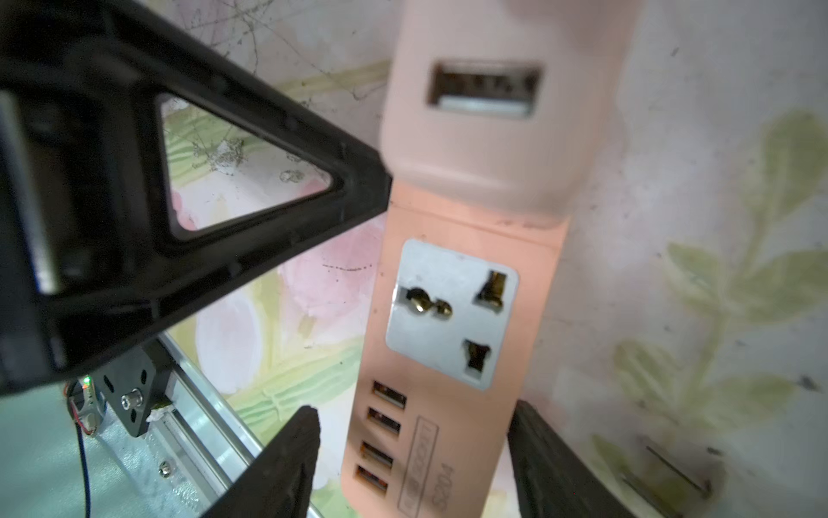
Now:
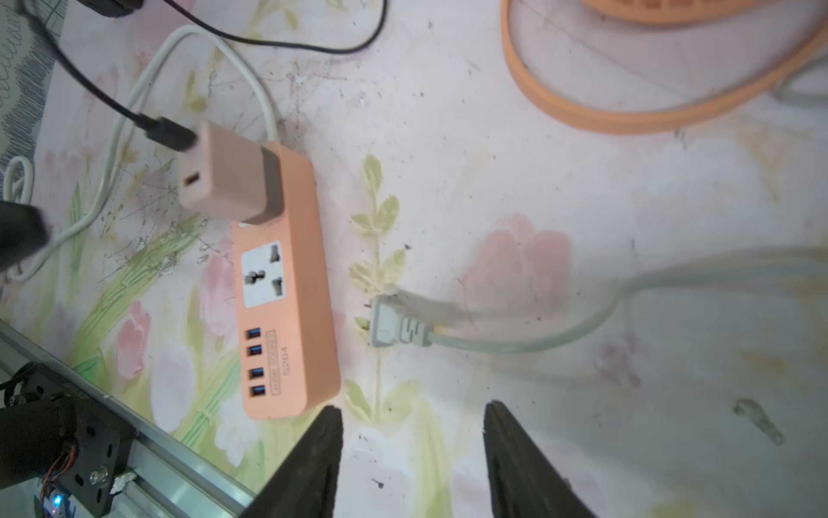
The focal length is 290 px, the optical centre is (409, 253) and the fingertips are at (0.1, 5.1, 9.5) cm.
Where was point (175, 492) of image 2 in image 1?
[223, 457]
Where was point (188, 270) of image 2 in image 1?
[261, 181]
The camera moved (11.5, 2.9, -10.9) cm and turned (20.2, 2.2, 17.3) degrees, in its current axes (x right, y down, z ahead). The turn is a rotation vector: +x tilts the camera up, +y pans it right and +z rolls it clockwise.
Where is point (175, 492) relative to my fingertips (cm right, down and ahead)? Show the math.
In image 1: (223, 457)
Lens distortion: small
Corrected for the turn = (223, 457) rotated by (-20.2, -2.2, -17.3) degrees = (235, 773)
Shift in y = 773 - 492 = 281 px
Pixels from centre = 773 - 253 = 520 px
Depth = (focal length * move down - pixels from centre * move ahead) / shift = (290 * 2.9 - 520 * (-10.9)) / 281 = (841 - (-5668)) / 281 = 6509 / 281 = 23.2 cm
Right of the camera ≈ -18.8 cm
Down from the camera ≈ 17.9 cm
Offset = (right, down, depth) - fingertips = (-18.8, 17.9, 23.2) - (0.1, 5.1, 9.5) = (-18.9, 12.8, 13.7) cm
Between the fingers? no
